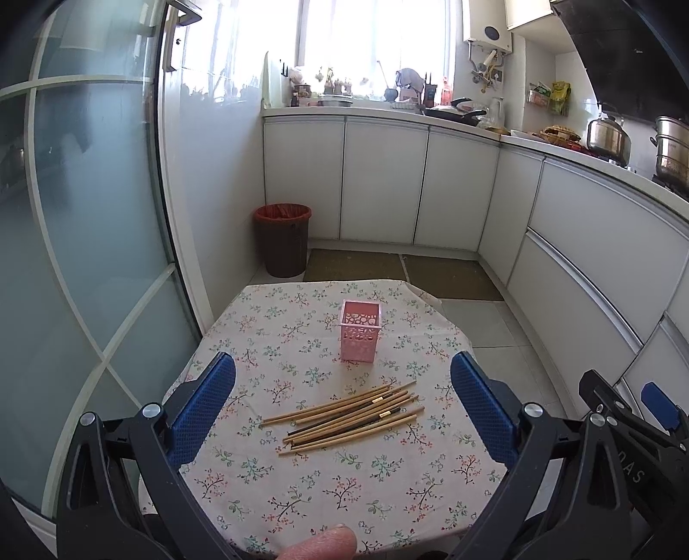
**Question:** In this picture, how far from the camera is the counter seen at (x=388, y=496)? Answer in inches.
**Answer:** 11.4 inches.

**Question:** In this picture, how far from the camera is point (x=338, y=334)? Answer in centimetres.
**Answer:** 58.4 centimetres.

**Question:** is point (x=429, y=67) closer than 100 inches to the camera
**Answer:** Yes.

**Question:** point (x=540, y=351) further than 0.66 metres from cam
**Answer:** Yes.

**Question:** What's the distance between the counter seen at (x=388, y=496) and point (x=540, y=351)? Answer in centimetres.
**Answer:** 89.2 centimetres.

